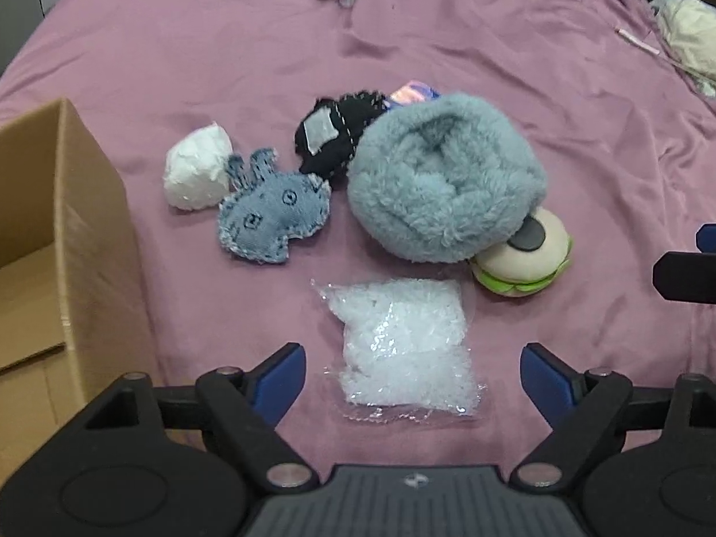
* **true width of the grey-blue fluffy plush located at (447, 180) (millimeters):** 87
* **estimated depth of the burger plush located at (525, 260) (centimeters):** 21.6
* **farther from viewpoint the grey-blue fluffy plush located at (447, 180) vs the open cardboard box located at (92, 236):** grey-blue fluffy plush
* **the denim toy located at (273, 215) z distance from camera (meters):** 0.219
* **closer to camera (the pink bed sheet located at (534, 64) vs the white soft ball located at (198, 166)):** white soft ball
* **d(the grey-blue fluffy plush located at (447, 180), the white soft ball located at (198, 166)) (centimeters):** 13.7
